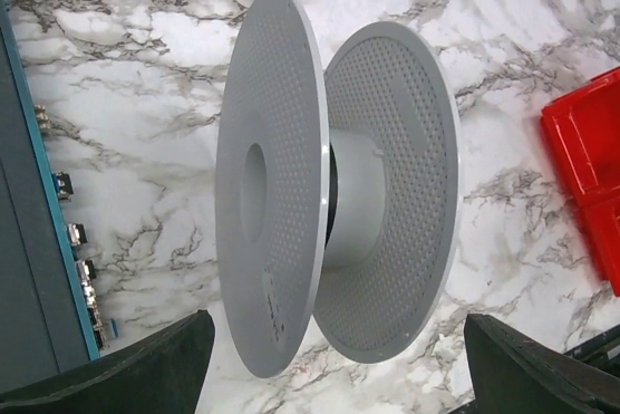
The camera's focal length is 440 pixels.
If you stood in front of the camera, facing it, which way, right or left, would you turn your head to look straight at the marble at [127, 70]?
Right
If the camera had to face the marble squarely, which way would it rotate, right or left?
Left
